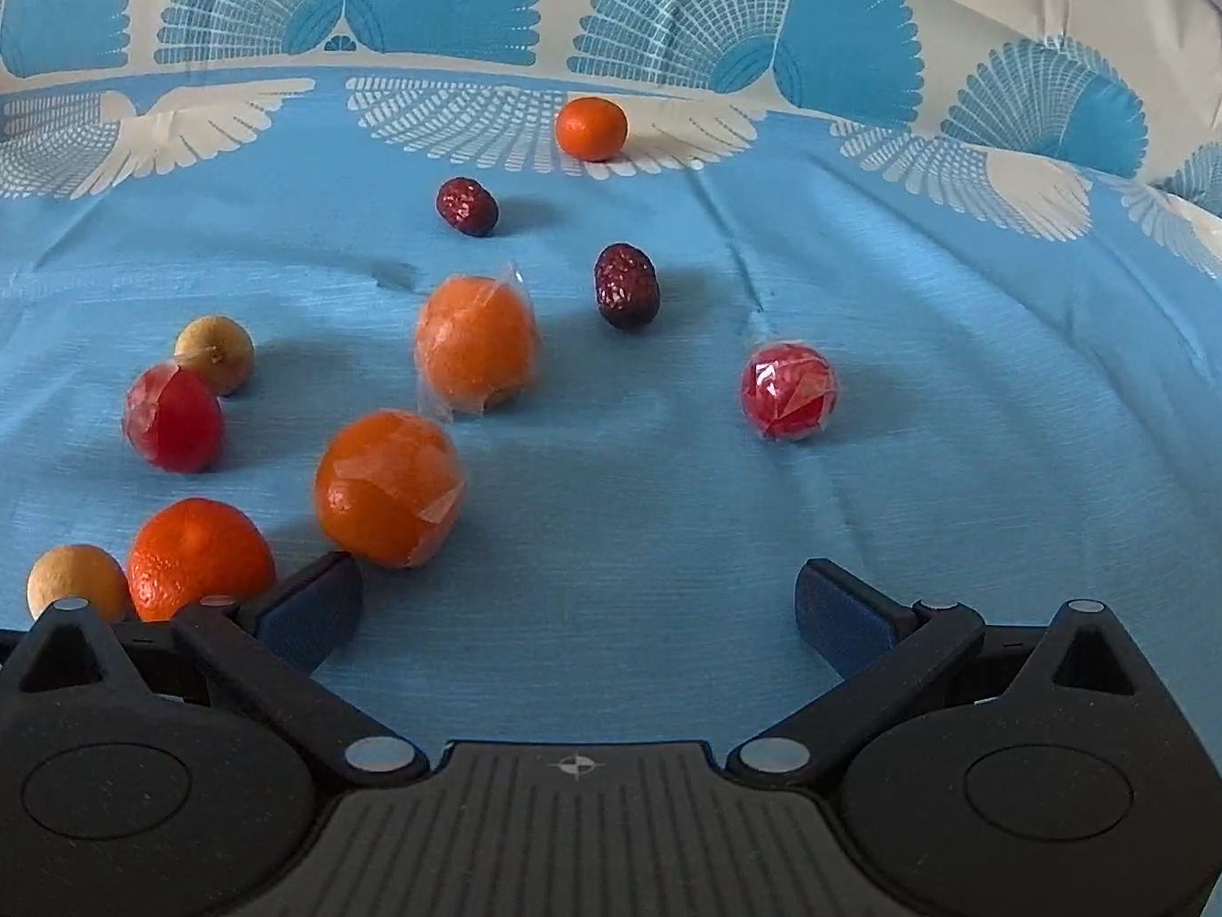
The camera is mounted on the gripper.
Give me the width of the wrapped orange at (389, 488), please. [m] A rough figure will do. 0.03 m
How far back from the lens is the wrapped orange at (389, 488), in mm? 141 mm
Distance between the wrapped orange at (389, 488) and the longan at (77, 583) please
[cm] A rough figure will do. 8 cm
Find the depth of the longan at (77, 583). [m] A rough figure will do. 0.12 m
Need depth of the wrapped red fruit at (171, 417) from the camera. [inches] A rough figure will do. 6 in
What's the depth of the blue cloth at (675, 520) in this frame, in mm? 174 mm
